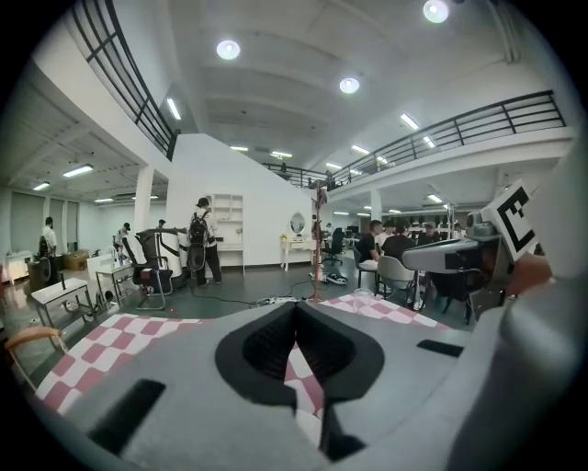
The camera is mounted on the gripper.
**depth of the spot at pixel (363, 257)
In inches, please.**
Maybe 87.1in.

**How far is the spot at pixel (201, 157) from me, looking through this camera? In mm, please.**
Somewhere near 2958mm.

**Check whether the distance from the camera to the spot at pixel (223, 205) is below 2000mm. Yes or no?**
no

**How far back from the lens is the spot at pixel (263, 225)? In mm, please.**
I'd estimate 3671mm.

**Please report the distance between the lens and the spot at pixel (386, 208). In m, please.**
The camera is 5.104m from the spot at pixel (386, 208).

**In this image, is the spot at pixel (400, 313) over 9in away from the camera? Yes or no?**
yes

